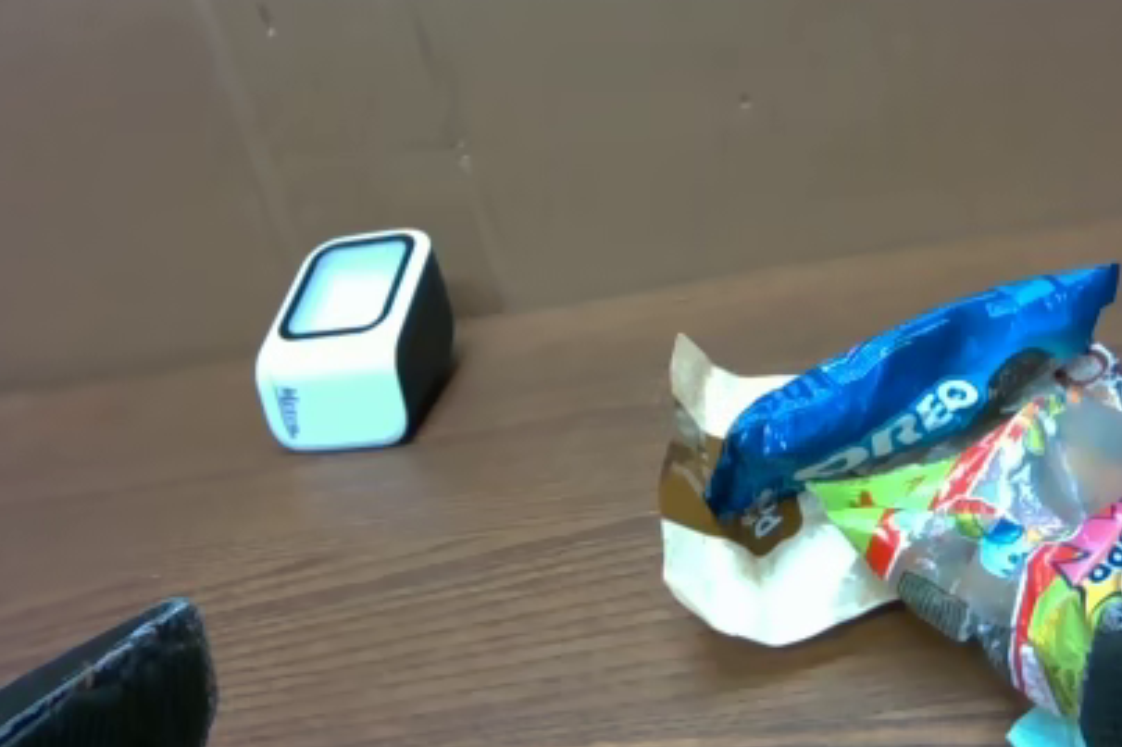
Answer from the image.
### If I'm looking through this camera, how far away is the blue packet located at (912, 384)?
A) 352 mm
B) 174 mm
A)

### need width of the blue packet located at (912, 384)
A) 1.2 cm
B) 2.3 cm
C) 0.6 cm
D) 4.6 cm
D)

